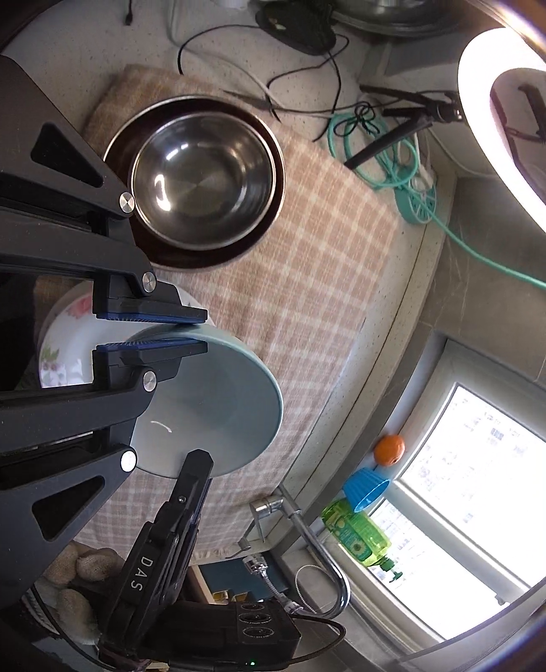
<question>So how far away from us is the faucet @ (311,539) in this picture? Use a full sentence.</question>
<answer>The faucet @ (311,539) lies at roughly 14.4 inches from the camera.</answer>
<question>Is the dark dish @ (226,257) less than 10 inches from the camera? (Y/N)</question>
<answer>Y.</answer>
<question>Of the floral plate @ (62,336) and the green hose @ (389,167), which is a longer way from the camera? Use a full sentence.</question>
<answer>Of the pair the floral plate @ (62,336) and the green hose @ (389,167), the one farther out is the green hose.</answer>
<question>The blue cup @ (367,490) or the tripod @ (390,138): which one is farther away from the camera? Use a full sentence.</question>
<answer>Of the two, the blue cup @ (367,490) and the tripod @ (390,138), the farther is the blue cup.</answer>
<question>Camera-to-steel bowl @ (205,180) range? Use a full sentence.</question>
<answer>The z-distance from the camera to the steel bowl @ (205,180) is 7.2 inches.</answer>
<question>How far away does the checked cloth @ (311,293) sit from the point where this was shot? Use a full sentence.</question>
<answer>In camera coordinates, the checked cloth @ (311,293) has a depth of 12.9 inches.</answer>
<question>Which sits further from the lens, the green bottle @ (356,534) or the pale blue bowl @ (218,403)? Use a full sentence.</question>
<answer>Between the pale blue bowl @ (218,403) and the green bottle @ (356,534), the greater distance from the camera belongs to the green bottle.</answer>
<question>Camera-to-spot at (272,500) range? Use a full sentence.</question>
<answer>The distance from the camera to the spot at (272,500) is 17.6 inches.</answer>
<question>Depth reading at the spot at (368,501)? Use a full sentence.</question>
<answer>The depth at the spot at (368,501) is 19.9 inches.</answer>
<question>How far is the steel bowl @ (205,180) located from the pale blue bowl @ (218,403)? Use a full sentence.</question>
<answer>The vector from the steel bowl @ (205,180) to the pale blue bowl @ (218,403) has a length of 6.9 inches.</answer>
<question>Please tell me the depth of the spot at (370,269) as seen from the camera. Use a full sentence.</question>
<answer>Judging by eye, the spot at (370,269) is 14.3 inches from the camera.</answer>
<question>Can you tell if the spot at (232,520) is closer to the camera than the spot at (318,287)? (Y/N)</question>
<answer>N.</answer>
